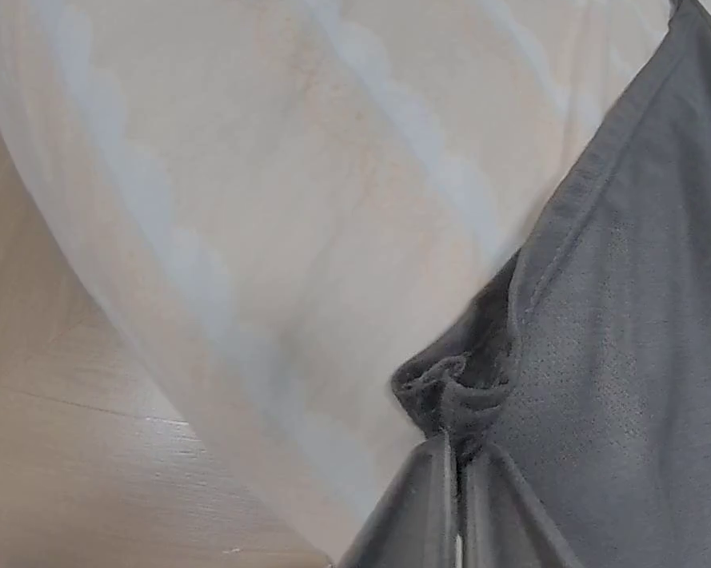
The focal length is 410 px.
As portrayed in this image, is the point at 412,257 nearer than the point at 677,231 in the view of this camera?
Yes

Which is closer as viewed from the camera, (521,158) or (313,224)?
(313,224)

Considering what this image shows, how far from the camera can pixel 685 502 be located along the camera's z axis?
4.12 inches

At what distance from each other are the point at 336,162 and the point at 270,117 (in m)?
0.022

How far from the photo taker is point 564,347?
110mm

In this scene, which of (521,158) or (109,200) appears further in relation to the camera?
(521,158)

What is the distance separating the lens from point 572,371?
4.26 inches

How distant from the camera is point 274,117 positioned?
0.110 m

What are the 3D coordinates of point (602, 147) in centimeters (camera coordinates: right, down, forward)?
(9.6, -5.4, 13.9)

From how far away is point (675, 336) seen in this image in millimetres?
118

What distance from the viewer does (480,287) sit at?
0.112 m

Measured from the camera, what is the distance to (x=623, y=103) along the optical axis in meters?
0.151

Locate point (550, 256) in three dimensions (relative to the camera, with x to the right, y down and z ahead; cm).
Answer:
(6.0, -0.8, 11.9)

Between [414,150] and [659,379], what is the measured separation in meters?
0.110

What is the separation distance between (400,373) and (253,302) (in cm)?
4.0

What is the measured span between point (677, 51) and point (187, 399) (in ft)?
0.963

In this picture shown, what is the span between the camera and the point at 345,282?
105 mm

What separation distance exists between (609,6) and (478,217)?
19.2 cm

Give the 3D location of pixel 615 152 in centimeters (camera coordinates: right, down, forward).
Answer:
(10.3, -5.2, 13.9)

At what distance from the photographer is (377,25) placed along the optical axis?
0.411 ft

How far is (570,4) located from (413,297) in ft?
0.611
